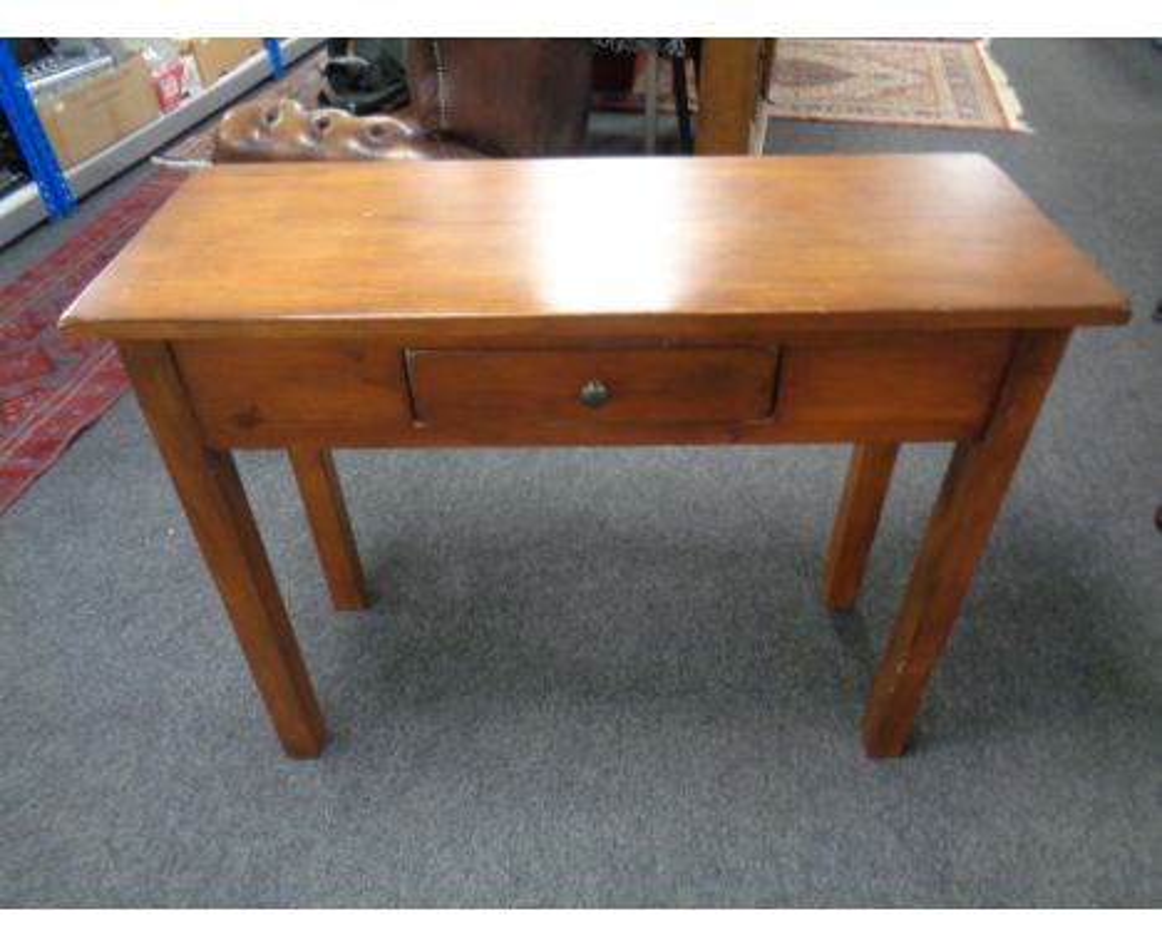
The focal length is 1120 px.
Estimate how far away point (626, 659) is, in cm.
180.0
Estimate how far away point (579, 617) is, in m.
1.879
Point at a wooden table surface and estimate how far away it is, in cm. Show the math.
Pixel: (599, 349)
Endpoints: (78, 334), (1121, 319)
Size in pixels = sqrt((1121 - 78)^2 + (334 - 319)^2) = 1043 px
True size: about 114.0 cm
Depth = focal length * true size / size in pixels = 1120 * 114.0 / 1043 = 122.4 cm
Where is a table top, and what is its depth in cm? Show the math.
Pixel: (599, 252)
Endpoints: (63, 319), (1068, 244)
Size in pixels = sqrt((1068 - 63)^2 + (319 - 244)^2) = 1008 px
True size: about 112.4 cm
Depth = focal length * true size / size in pixels = 1120 * 112.4 / 1008 = 124.9 cm
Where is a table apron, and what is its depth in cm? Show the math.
Pixel: (589, 391)
Endpoints: (187, 391), (999, 383)
Size in pixels = sqrt((999 - 187)^2 + (391 - 383)^2) = 812 px
True size: about 87.9 cm
Depth = focal length * true size / size in pixels = 1120 * 87.9 / 812 = 121.2 cm
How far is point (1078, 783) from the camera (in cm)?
160.9
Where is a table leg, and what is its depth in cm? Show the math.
Pixel: (959, 540)
Endpoints: (870, 753), (1044, 331)
Size in pixels = sqrt((1044 - 870)^2 + (753 - 331)^2) = 456 px
True size: about 55.2 cm
Depth = focal length * true size / size in pixels = 1120 * 55.2 / 456 = 135.6 cm
